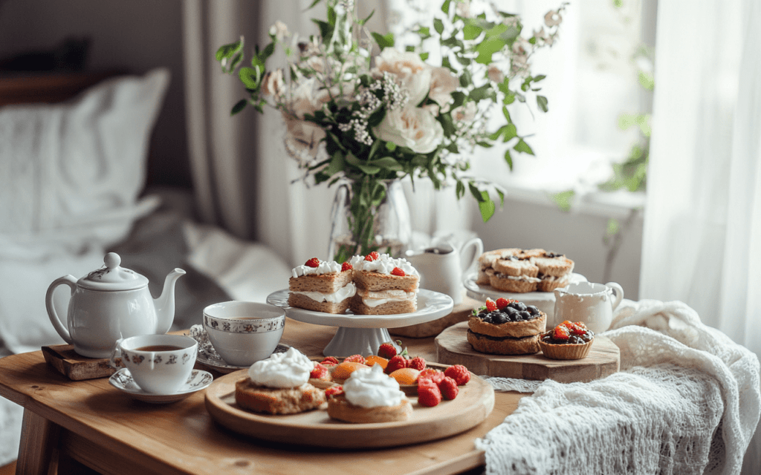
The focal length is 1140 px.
distance camera the scone at column 279, row 385
About 1.43 m
Distance from camera to the teacup saucer at column 160, row 399: does it exceed 0.8 m? Write 1 for yes and 0 for no.
1
Check whether the white teapot at column 112, row 307 lies at a greater depth than the wooden tray at column 349, row 433. Write 1 for yes and 0 for no.
1
distance from camera to pixel column 295, row 378?
About 1.43 m
